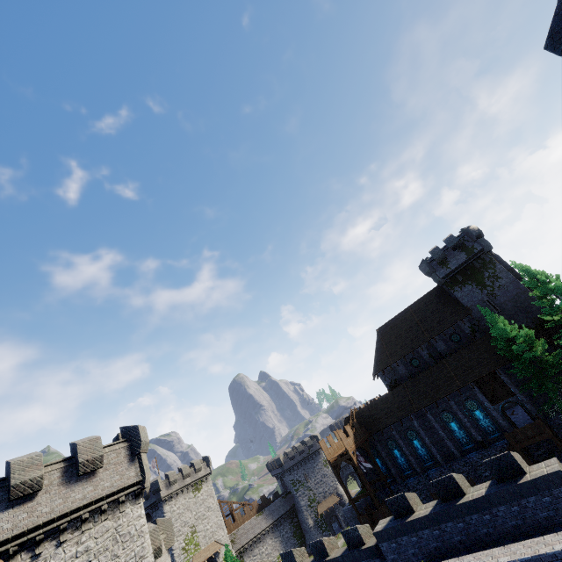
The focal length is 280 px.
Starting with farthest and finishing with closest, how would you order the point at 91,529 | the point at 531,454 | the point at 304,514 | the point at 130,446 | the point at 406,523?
the point at 304,514 > the point at 531,454 > the point at 130,446 > the point at 91,529 > the point at 406,523

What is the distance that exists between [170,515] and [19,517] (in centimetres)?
4068

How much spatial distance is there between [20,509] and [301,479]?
58.2 m

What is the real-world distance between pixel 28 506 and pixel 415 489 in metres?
36.6

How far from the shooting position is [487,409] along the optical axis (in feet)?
99.0

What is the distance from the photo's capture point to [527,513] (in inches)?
477

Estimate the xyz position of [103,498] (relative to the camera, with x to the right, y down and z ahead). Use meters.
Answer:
(-10.75, 13.14, 16.98)

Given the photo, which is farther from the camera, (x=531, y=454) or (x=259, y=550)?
(x=259, y=550)

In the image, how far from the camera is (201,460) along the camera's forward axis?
56031 millimetres

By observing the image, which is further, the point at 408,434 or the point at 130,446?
the point at 408,434

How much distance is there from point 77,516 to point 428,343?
37.3 m

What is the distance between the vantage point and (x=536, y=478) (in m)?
12.0

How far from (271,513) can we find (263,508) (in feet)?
5.72

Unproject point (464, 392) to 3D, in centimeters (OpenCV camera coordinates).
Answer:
(2068, 1249, 3159)

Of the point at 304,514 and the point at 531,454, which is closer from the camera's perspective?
the point at 531,454

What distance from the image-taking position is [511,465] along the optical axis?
13055 mm

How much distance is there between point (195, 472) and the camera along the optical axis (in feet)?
169

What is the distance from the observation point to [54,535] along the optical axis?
15.0 meters

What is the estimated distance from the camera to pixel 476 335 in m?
33.8

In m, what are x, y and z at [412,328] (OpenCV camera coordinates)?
(18.41, 6.71, 39.41)

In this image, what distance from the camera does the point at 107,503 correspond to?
1711cm

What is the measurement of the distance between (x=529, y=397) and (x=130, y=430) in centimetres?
3671

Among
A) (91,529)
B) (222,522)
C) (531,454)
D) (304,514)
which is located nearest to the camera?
(91,529)
